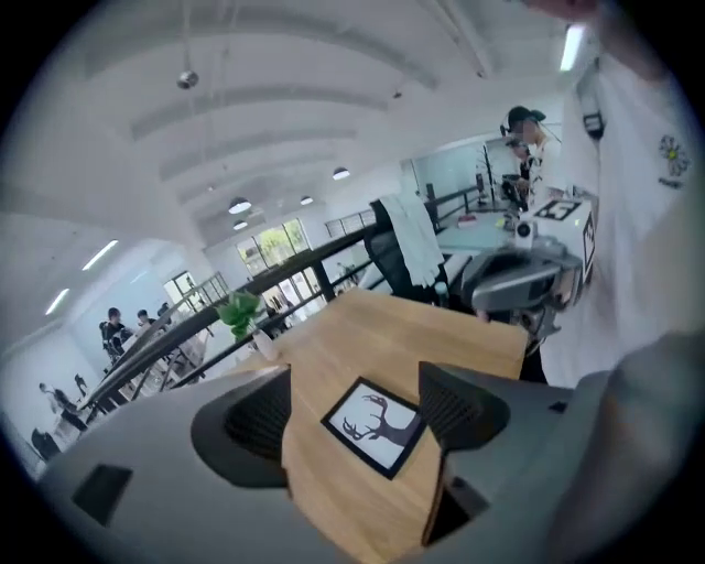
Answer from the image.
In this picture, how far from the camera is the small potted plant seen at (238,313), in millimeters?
415
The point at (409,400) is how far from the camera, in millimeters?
317
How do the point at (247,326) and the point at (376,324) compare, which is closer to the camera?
point at (247,326)
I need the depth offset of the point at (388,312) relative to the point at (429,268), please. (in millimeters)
-271
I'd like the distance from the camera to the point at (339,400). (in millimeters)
371
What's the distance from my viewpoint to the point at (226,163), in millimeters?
3018
